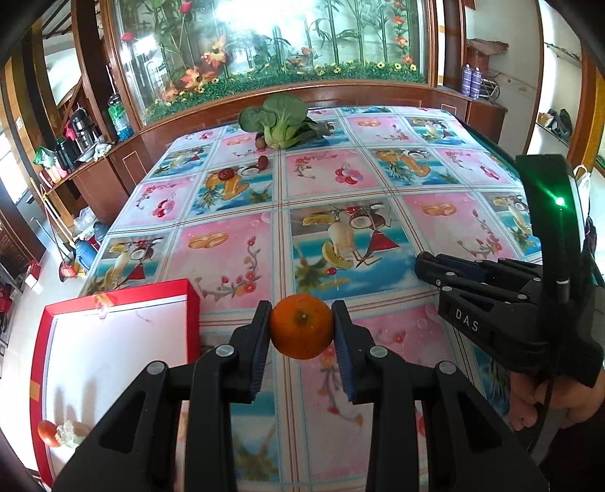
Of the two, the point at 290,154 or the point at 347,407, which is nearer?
the point at 347,407

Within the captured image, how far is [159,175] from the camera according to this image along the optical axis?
394mm

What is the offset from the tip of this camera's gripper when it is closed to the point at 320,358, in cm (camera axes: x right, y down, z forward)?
(1.5, 4.7, 3.1)

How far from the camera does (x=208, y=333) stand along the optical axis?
183mm

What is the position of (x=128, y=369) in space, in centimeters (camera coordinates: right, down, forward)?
(-15.8, 11.0, 15.0)

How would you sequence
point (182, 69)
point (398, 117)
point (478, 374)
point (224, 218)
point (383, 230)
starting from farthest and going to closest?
point (182, 69) > point (398, 117) > point (224, 218) > point (383, 230) > point (478, 374)

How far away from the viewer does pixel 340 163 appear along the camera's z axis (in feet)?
1.105

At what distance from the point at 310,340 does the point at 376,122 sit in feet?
1.614

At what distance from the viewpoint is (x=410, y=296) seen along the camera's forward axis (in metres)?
0.185

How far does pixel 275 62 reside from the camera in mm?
931

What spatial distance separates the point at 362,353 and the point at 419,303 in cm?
12.8

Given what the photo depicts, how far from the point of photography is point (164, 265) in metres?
0.241

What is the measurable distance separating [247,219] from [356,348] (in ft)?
0.727

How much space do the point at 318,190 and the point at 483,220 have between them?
0.744ft

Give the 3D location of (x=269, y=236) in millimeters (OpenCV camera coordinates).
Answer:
(-33, -14, 251)

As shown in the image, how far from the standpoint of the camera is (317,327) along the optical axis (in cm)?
10.0

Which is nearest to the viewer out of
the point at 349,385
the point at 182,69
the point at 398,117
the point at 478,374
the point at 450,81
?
the point at 349,385

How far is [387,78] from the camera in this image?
3.247ft

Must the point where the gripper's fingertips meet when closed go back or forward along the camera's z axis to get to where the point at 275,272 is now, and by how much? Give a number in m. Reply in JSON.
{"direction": "forward", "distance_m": 0.090}

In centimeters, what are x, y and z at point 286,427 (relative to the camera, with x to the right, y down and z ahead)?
(-0.9, 12.3, 12.7)

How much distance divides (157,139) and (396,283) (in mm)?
1416

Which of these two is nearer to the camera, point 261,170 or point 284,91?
point 261,170

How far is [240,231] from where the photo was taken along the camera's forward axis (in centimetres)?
26.1

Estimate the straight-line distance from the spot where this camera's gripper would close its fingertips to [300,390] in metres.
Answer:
0.068

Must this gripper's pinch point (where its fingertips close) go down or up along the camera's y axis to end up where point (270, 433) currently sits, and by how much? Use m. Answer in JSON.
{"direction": "down", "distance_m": 0.093}

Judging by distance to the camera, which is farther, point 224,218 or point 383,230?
point 224,218

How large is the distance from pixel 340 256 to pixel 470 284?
0.127 m
